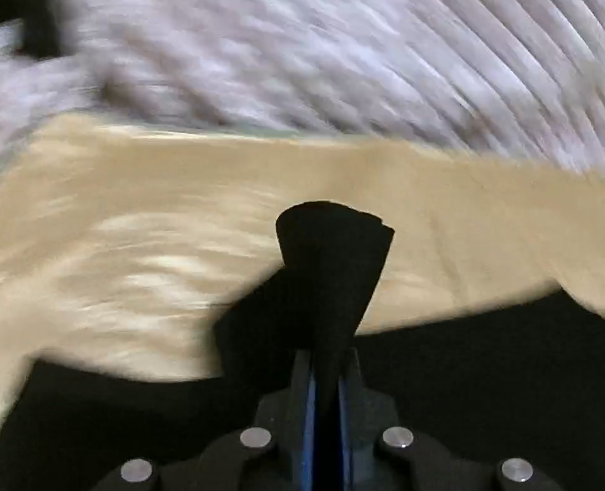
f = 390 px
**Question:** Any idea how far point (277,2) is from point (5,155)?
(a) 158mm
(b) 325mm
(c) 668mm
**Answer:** (b)

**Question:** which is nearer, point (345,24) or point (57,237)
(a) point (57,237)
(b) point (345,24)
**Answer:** (a)

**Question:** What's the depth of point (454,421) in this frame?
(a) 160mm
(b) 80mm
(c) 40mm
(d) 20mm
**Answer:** (a)

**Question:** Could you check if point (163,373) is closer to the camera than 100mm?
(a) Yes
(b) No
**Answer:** (b)

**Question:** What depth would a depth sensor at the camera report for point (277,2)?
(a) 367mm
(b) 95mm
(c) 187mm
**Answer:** (a)

